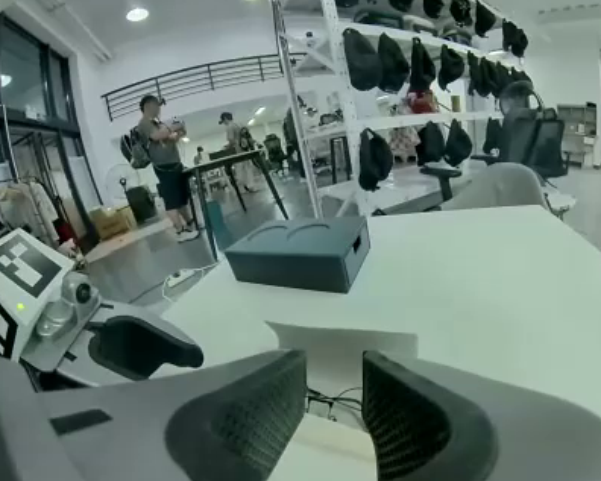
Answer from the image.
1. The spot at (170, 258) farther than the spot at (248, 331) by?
74.5 inches
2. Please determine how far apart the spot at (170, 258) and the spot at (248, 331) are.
89.0 inches
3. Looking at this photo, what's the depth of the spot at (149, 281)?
72.8 inches
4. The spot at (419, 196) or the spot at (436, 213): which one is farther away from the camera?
the spot at (419, 196)
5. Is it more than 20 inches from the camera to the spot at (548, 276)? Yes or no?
no
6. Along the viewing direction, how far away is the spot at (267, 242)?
16.8 inches
